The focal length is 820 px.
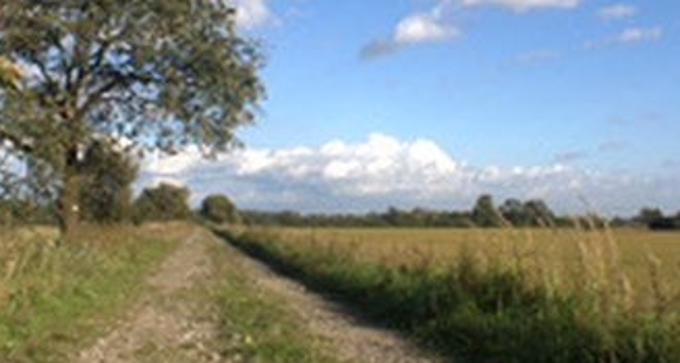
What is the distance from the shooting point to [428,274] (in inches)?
555

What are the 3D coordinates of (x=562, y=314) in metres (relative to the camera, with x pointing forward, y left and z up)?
(8.72, -2.30, -1.35)

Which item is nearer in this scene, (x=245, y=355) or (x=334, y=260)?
(x=245, y=355)

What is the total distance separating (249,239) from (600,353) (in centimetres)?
4605

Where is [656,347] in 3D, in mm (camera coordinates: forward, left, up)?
(6548, -2432, -1261)

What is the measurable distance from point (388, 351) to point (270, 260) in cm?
2367

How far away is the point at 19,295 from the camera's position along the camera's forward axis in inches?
416

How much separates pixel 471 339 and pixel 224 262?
2119cm

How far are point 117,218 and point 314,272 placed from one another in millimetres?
22964

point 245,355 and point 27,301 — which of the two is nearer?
point 245,355

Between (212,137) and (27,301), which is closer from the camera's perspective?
(27,301)

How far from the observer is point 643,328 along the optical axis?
7048mm

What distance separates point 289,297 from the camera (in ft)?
51.0

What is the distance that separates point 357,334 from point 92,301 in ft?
15.1

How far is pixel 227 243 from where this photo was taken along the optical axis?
2159 inches

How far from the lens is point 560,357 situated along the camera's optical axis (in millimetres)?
7283

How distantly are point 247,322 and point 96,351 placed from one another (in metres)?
2.70

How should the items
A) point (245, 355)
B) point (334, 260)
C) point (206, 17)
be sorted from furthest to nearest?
point (206, 17)
point (334, 260)
point (245, 355)

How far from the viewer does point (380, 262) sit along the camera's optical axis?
19.5 meters

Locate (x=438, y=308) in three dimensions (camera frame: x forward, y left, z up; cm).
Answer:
(1143, -133, -170)

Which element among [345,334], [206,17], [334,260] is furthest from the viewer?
[206,17]

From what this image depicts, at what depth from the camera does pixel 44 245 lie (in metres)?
15.2

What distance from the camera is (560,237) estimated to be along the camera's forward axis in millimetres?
10326
